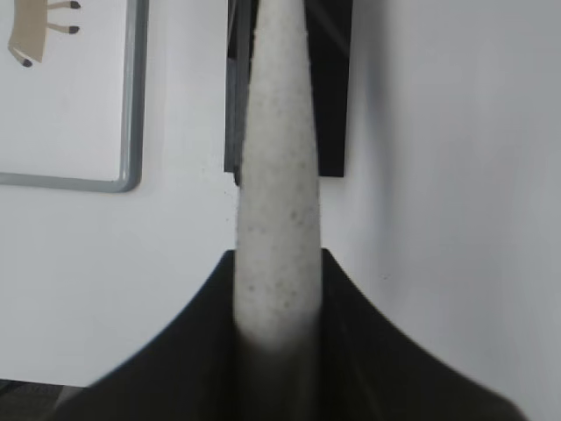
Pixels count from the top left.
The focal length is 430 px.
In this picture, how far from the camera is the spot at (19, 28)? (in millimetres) ~282 mm
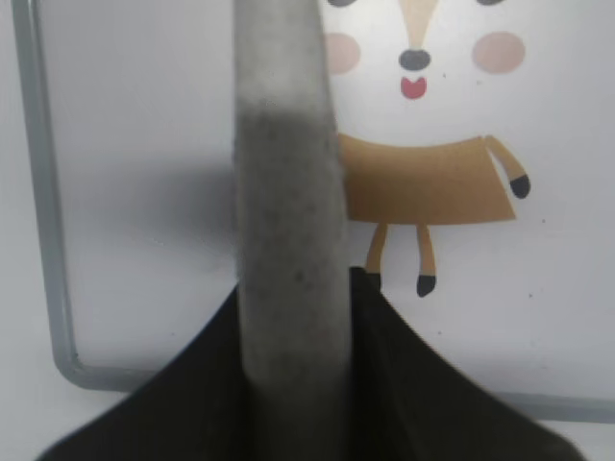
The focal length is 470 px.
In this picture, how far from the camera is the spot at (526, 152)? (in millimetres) ~130 mm
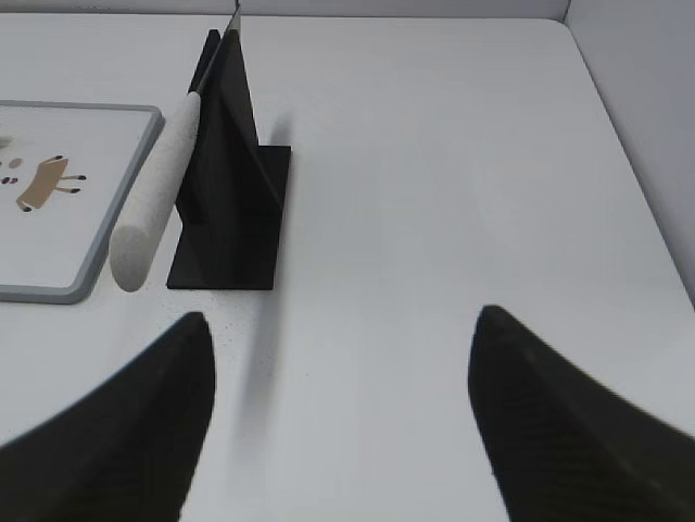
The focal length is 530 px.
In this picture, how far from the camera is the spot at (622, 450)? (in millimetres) ~68 mm
